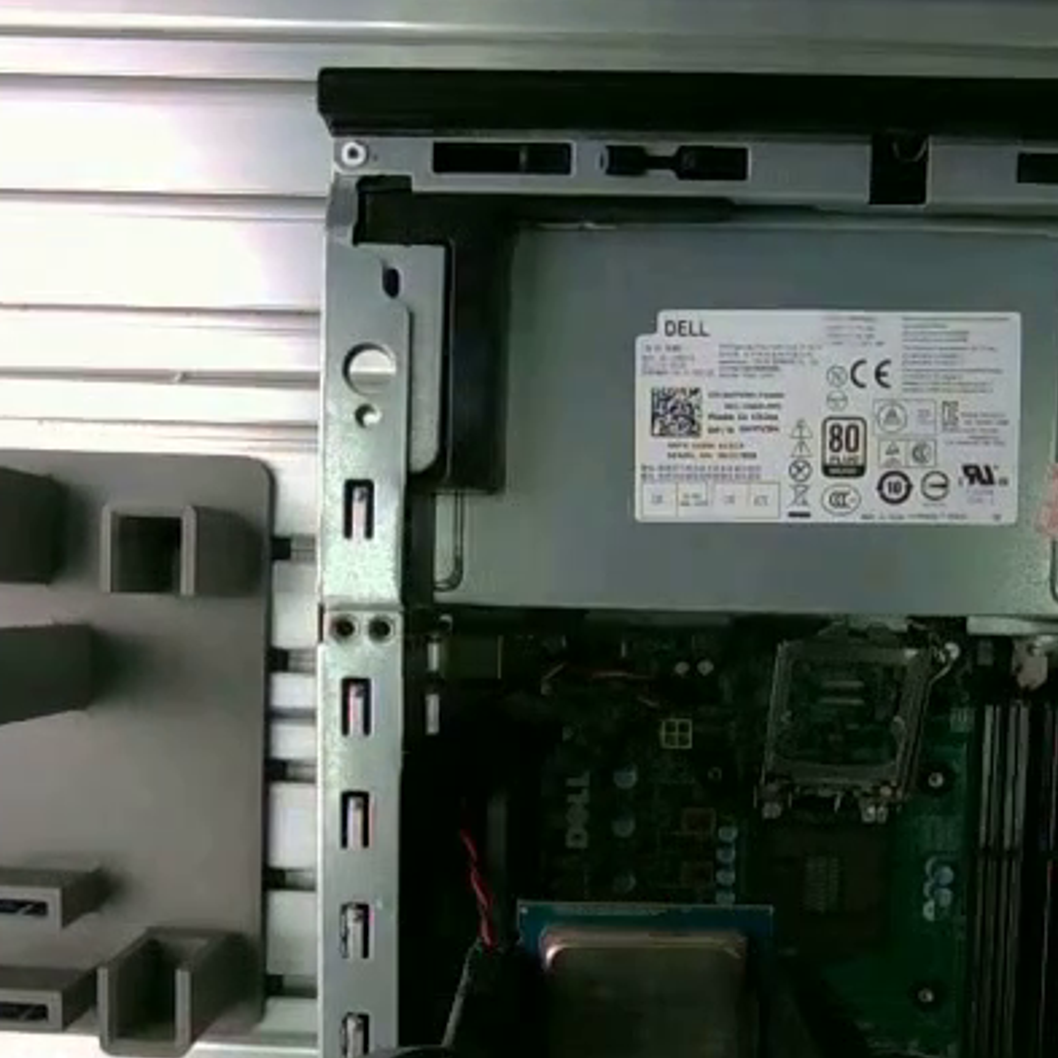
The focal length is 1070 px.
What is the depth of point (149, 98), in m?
0.370
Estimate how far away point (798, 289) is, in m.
0.214
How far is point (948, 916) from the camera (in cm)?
36.3
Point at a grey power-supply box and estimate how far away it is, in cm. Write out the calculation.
Location: (795, 405)
Opposite edges: (762, 613), (774, 217)
Apparent size = sqrt((774 - 762)^2 + (613 - 217)^2) = 396 px
Real size: about 7.9 cm
Depth = focal length * real size / apparent size = 1070 * 7.9 / 396 = 21.3 cm
